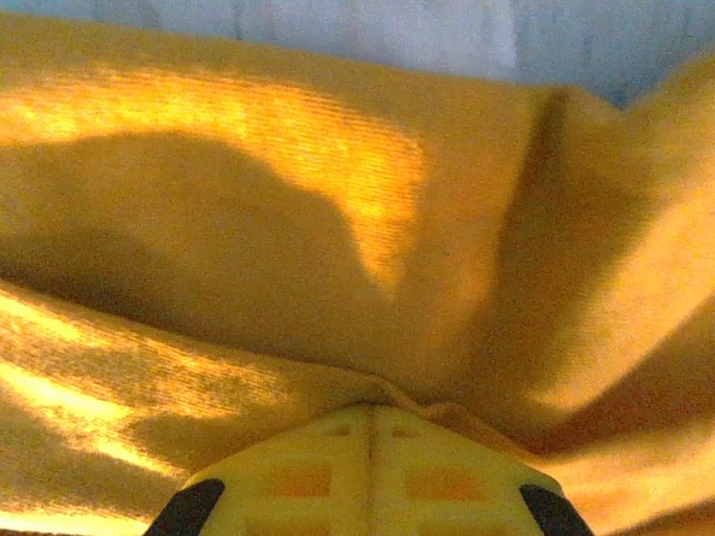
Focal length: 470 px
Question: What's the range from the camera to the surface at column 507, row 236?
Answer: I'd estimate 8.3 cm.

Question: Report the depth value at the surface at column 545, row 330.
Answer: Close to 8.2 cm.

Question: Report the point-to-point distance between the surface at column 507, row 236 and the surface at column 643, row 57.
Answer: I get 3.6 cm.

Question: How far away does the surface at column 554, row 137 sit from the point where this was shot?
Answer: 7.6 cm.

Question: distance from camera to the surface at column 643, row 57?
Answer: It's roughly 7.5 cm from the lens.

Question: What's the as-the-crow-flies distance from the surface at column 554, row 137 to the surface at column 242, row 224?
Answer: I'd say 5.4 cm.

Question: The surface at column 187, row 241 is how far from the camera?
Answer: The surface at column 187, row 241 sits about 7.9 cm away.

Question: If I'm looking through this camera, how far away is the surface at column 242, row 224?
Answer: 7.9 cm.

